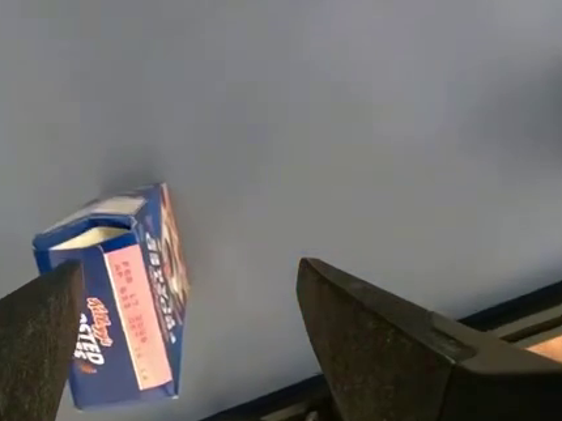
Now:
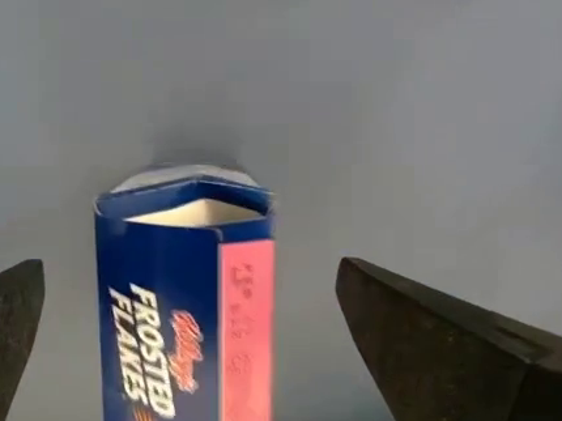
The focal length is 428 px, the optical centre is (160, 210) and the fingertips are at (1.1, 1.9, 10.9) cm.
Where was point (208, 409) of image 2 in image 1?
[123, 355]
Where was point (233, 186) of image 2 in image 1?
[109, 217]
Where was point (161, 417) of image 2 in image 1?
[96, 365]
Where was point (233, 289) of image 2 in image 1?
[118, 278]
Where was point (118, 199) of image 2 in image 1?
[45, 237]
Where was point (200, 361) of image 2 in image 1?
[110, 325]
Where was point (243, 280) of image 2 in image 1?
[124, 272]
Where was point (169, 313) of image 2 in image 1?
[85, 300]
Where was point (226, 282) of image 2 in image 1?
[113, 275]
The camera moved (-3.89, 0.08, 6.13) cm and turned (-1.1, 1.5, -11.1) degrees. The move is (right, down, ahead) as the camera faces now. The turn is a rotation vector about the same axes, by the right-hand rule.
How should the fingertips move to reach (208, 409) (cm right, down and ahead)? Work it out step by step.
Match in image 1: (123, 355)
Lens distortion: small
Without the rotation = (123, 355) rotated by (1.1, -1.5, 11.1) degrees = (86, 336)
Shift in x = 86 - 208 = -122 px
Pixels from centre = 86 - 160 = -74 px
Depth = (focal length * move right - pixels from centre * move ahead) / shift = (428 * (-3.89) - (-74) * 6.13) / (-122) = (-1664.92 - (-453.62)) / (-122) = -1211.3 / (-122) = 9.9 cm
Right of the camera = (x - centre x) * depth / focal length = (208 - 160) * 9.9 / 428 = 1.1 cm
Down from the camera = (y - centre y) * depth / focal length = (409 - 210) * 9.9 / 428 = 4.6 cm
From the fingertips = (right, down, depth) - fingertips = (1.1, 4.6, 9.9) - (1.1, 1.9, 10.9) = (0.0, 2.7, -1.0) cm
Would closing now pinch that exact spot? no
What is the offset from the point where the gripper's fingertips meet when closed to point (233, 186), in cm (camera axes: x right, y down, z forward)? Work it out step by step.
Match in image 1: (109, 217)
Lens distortion: small
Without the rotation = (109, 217) rotated by (1.1, -1.5, 11.1) degrees = (98, 198)
Shift in x = 98 - 233 = -135 px
Pixels from centre = 98 - 160 = -62 px
Depth = (focal length * move right - pixels from centre * move ahead) / shift = (428 * (-3.89) - (-62) * 6.13) / (-135) = (-1664.92 - (-380.06)) / (-135) = -1284.86 / (-135) = 9.5 cm
Right of the camera = (x - centre x) * depth / focal length = (233 - 160) * 9.5 / 428 = 1.6 cm
Down from the camera = (y - centre y) * depth / focal length = (186 - 210) * 9.5 / 428 = -0.5 cm
From the fingertips = (right, down, depth) - fingertips = (1.6, -0.5, 9.5) - (1.1, 1.9, 10.9) = (0.5, -2.4, -1.4) cm
Would closing now pinch that exact spot? no
